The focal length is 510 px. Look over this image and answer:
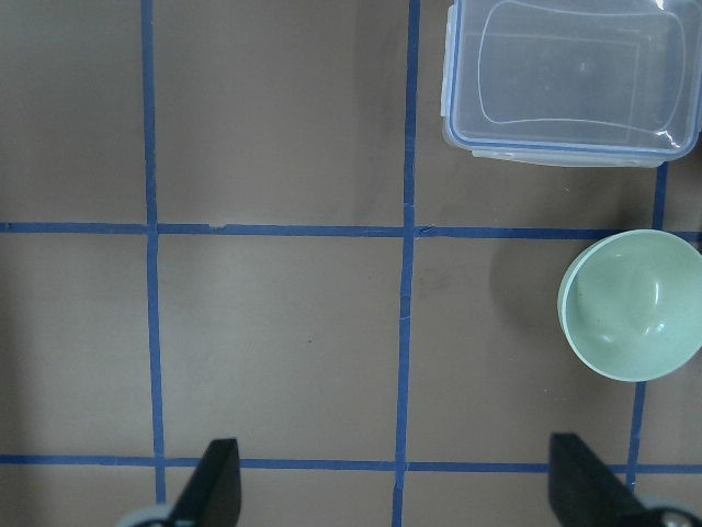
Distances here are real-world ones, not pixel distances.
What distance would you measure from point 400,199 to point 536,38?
0.18 m

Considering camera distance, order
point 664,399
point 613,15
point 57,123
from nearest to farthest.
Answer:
point 613,15 → point 57,123 → point 664,399

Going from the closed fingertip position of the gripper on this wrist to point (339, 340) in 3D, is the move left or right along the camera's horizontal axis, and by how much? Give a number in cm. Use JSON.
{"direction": "left", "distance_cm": 2.5}

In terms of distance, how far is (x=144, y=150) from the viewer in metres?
0.47

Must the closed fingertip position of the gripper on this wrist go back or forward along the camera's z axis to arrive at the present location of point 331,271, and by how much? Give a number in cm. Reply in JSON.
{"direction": "forward", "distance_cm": 33.2}

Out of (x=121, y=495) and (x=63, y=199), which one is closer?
(x=63, y=199)

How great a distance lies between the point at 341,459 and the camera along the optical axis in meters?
0.52

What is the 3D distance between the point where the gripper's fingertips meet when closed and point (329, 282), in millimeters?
338

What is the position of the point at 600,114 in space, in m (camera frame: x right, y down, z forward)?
(0.219, -0.132, 0.451)

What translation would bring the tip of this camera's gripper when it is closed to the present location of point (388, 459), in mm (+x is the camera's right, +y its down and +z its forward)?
(24, 141, 359)

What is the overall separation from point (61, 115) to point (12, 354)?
9.41 inches

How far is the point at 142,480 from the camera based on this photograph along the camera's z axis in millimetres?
523

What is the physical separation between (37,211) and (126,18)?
198 millimetres

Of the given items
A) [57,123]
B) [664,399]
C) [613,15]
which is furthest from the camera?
[664,399]

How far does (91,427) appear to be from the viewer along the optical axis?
515 mm

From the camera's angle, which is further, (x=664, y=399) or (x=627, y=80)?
(x=664, y=399)

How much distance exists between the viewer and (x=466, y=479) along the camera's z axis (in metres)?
0.52

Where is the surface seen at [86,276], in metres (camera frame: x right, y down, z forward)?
(-0.258, 0.012, 0.492)

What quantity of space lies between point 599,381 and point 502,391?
0.316 ft

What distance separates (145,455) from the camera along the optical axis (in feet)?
1.71

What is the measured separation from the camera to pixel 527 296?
0.50 m

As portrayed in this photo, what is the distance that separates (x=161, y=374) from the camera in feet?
1.66

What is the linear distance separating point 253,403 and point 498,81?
380 mm

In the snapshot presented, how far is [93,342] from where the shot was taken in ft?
1.65

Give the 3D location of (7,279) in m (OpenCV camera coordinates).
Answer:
(-0.336, 0.015, 0.493)

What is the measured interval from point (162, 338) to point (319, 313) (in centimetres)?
15.6
